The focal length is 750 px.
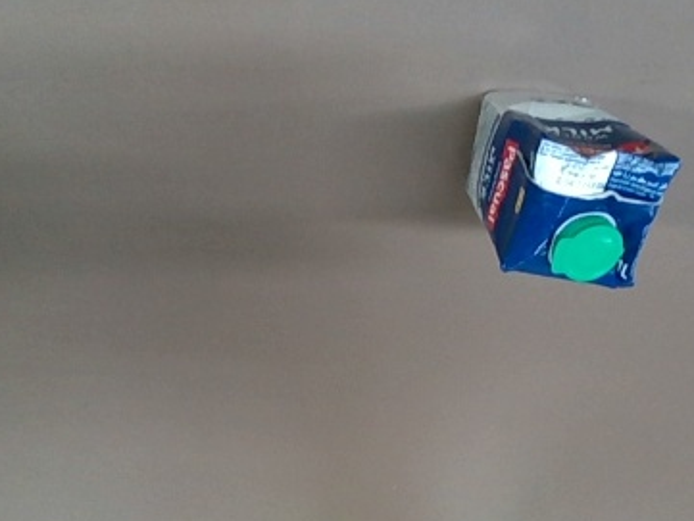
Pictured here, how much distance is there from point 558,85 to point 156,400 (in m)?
0.402

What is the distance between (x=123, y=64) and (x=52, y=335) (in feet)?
0.749

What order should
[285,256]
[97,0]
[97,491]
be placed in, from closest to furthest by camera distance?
1. [97,0]
2. [285,256]
3. [97,491]

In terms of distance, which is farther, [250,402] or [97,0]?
[250,402]

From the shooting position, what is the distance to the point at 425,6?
495mm

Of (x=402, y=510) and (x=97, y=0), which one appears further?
(x=402, y=510)

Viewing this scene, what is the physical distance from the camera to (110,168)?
55.2cm

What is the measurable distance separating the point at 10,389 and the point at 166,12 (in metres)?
0.340

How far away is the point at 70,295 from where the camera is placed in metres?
0.593

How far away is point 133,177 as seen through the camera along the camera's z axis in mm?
553

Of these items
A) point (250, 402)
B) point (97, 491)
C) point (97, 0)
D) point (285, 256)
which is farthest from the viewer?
point (97, 491)

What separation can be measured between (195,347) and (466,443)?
23.8cm

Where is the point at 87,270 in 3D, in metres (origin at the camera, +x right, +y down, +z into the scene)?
(-0.200, 0.008, 0.584)

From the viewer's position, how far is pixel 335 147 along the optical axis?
1.754 ft

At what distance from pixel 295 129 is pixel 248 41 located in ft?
0.216

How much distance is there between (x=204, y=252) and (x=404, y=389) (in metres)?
0.193

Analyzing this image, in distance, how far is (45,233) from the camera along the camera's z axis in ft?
1.885

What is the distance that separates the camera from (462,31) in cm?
50.0

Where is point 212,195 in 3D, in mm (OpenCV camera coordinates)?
(-98, -47, 554)

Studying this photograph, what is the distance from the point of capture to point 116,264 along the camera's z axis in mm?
580

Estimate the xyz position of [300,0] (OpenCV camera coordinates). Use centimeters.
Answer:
(-3.0, -17.0, 50.1)

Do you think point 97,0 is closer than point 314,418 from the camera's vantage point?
Yes

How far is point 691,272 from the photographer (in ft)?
1.799
